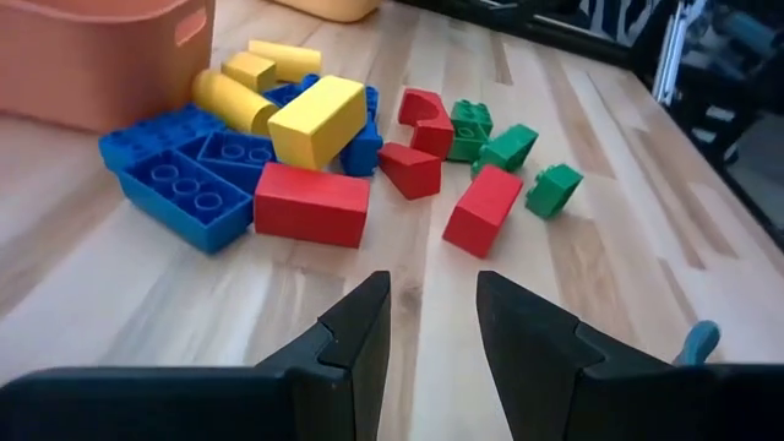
Sorting the yellow block near (314, 126) and the red block near (309, 201) by pixel row counted from the top, smallest first, which ends up first in the list: the red block near (309, 201) or the yellow block near (314, 126)? Format: JSON
Answer:
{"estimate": "the yellow block"}
To push the blue block near (197, 203) off the nearer of the photo's left and right edges, which side of it do I poke, right or left? Format: JSON
Answer:
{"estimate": "right"}
